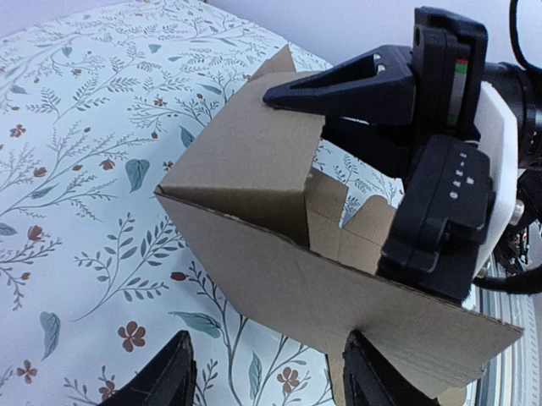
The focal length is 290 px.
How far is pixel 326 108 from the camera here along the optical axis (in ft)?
0.421

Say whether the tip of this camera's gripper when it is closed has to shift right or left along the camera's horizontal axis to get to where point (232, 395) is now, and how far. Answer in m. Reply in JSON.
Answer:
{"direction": "left", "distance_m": 0.021}

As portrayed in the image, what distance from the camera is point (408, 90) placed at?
101 mm

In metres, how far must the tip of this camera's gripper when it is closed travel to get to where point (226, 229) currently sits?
0.045

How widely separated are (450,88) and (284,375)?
175 millimetres

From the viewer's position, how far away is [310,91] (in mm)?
133

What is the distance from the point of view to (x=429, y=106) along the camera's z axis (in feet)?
0.335

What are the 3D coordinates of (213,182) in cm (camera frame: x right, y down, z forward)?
(-2.0, -0.6, 10.2)

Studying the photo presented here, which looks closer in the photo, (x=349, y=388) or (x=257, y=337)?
(x=349, y=388)

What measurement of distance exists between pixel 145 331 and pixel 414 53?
19.6 centimetres

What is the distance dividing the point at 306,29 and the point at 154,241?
21.42 inches

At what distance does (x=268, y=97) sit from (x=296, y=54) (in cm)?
40.2

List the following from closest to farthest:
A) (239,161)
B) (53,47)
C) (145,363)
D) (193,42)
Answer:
(239,161)
(145,363)
(53,47)
(193,42)

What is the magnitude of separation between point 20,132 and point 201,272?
7.90 inches

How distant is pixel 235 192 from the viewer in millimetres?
98

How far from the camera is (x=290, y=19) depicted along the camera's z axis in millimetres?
534

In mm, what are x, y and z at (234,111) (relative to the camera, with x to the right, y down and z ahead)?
(-18, -45, 145)

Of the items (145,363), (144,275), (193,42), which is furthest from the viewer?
(193,42)

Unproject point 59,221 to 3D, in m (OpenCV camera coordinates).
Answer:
(-0.139, 0.015, 0.158)

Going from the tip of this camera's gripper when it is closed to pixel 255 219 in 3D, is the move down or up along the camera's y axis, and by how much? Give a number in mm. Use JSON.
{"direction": "up", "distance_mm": 45}

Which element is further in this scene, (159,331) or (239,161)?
(159,331)

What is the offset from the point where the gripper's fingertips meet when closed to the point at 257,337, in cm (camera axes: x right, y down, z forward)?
(-0.7, 3.3, 7.2)

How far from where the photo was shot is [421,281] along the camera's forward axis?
0.197 ft

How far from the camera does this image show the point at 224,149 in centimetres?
11.7

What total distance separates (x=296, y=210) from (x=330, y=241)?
147 millimetres

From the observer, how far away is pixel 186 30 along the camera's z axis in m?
0.400
